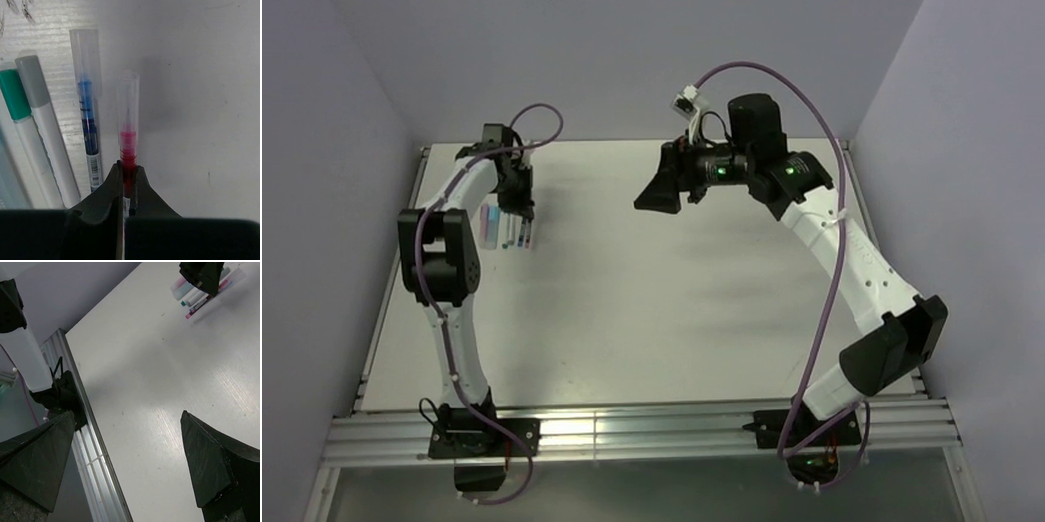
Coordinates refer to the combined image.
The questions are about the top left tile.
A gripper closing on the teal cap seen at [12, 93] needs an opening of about 0.013 m.
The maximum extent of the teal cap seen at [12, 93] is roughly 0.031 m.
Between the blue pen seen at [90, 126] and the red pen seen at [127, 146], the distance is 0.048 m.
